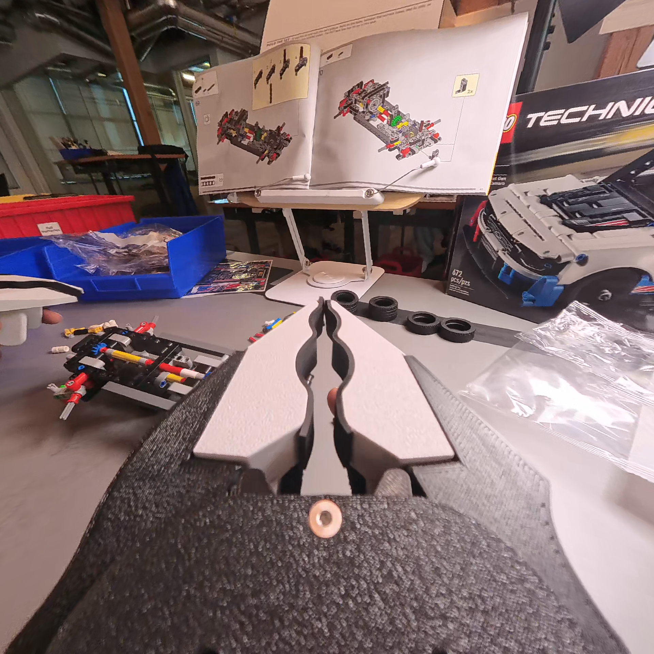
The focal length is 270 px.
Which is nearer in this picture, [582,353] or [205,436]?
[205,436]

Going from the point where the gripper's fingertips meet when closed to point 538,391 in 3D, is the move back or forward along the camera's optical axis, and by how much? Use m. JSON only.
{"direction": "forward", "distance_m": 0.092}

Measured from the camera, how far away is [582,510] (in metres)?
0.178

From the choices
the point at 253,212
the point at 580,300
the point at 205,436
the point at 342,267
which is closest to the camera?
the point at 205,436

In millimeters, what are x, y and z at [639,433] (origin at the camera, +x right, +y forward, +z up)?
(226, 199, -77)

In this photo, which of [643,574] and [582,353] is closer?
[643,574]

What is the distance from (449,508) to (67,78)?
26.203ft

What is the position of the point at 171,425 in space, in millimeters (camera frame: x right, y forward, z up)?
(-40, 70, -25)

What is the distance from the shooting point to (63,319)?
451 mm

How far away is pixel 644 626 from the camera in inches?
5.28

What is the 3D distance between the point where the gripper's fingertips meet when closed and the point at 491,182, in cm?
34.9

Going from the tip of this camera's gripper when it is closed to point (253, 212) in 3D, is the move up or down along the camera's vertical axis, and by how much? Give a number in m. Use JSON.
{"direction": "up", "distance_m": 0.926}

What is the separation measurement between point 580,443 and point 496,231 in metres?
0.284

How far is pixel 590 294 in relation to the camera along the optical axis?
321 mm

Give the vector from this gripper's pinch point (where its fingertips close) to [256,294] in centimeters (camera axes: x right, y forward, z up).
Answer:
(-13.0, 35.2, 4.5)

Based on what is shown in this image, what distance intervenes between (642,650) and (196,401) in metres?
0.230

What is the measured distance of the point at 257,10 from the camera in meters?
3.899

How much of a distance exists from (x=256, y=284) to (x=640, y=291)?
53.8cm

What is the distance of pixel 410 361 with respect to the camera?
3.64 inches

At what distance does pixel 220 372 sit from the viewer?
0.087 m

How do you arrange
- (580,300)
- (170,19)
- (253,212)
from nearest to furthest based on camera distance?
(580,300) < (253,212) < (170,19)

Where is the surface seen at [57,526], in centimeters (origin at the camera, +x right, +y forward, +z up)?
(-18.1, 18.4, -13.3)

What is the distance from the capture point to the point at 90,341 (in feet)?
0.898

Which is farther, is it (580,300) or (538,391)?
(580,300)

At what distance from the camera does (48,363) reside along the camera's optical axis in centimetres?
34.5

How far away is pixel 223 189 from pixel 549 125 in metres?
0.466

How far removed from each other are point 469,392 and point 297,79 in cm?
47.0
